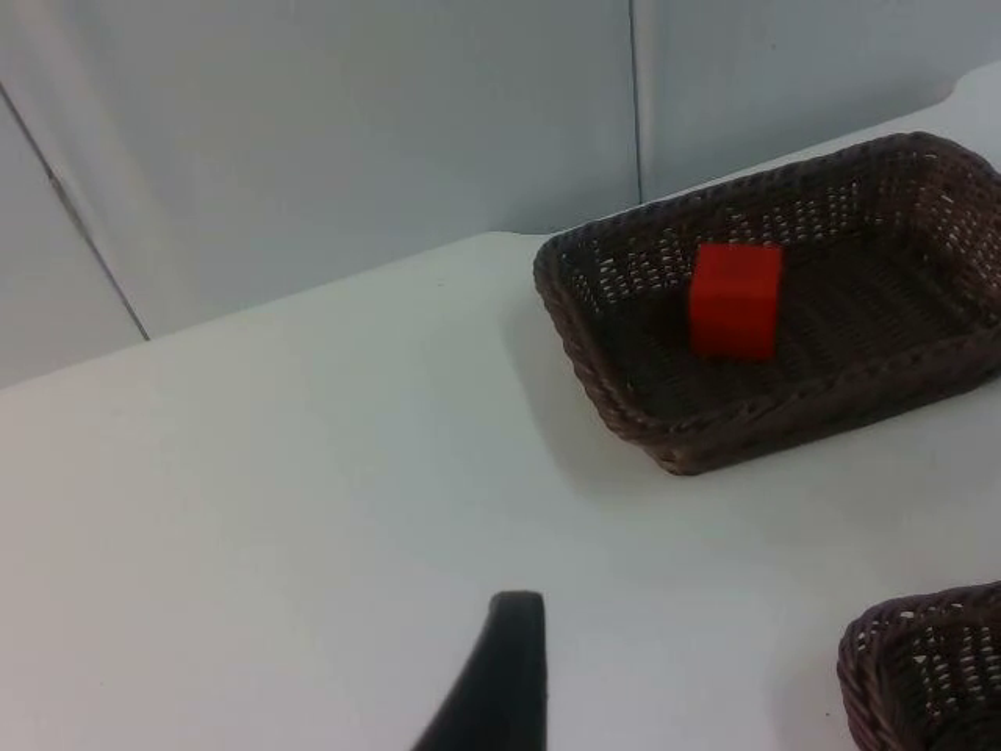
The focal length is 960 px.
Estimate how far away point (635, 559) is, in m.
0.53
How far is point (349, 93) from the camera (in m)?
0.63
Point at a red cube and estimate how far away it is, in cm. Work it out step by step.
Pixel: (735, 299)
Edges: (728, 357), (738, 245)
Span in pixels = sqrt((738 - 728)**2 + (357 - 245)**2) = 112 px
Actual span ~ 6.8 cm
Distance = focal length * actual span / span in pixels = 960 * 6.8 / 112 = 58.3 cm
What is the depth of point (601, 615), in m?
0.51
